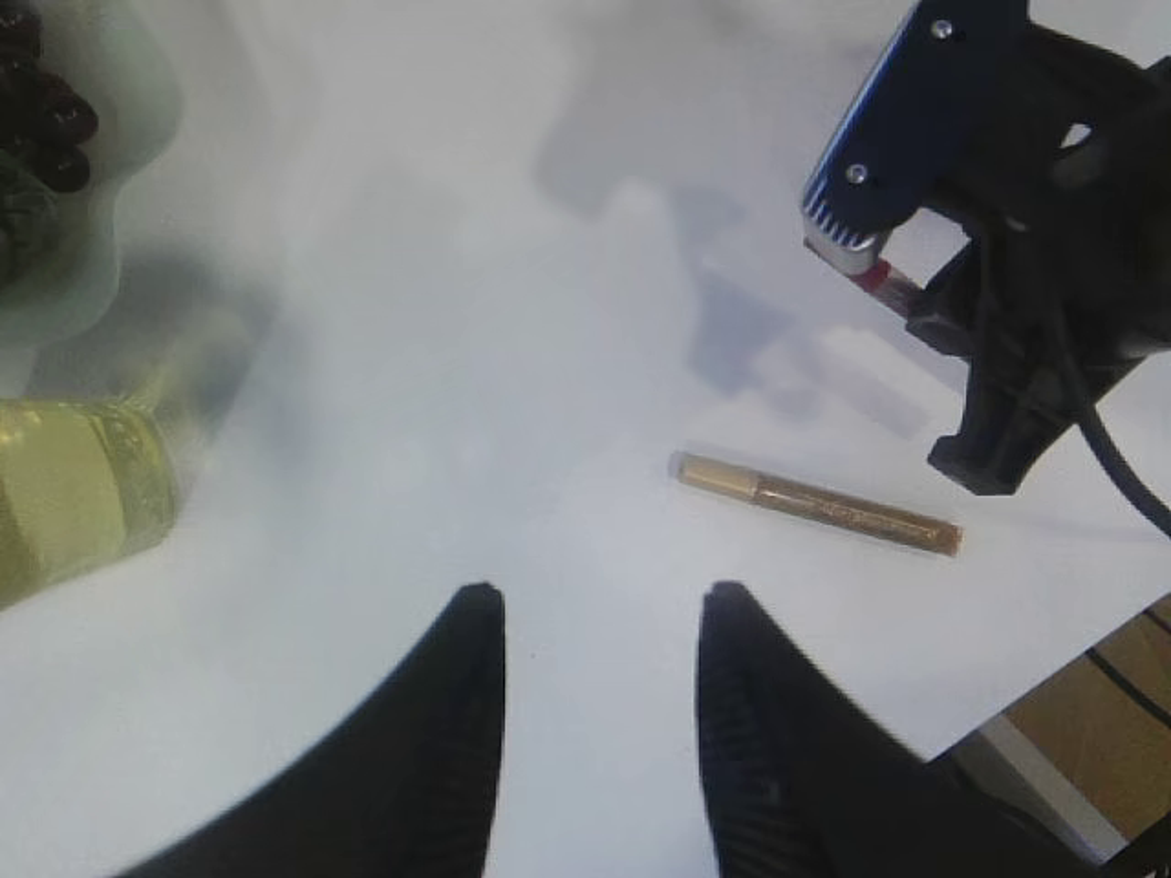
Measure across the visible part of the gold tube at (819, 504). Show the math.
Real span ≈ 12.7 cm
Endpoints: (680, 467), (959, 542)
Span in pixels = √((959 - 680)² + (542 - 467)²) = 289 px
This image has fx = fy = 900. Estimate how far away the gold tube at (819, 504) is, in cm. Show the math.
Depth = focal length · real span / span in pixels = 900 · 12.7 / 289 = 39.6 cm
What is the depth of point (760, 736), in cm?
8.5
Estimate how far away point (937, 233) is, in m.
0.405
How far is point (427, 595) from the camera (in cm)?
37.3
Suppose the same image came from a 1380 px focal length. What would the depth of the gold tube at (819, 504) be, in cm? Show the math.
Depth = focal length · real span / span in pixels = 1380 · 12.7 / 289 = 60.6 cm
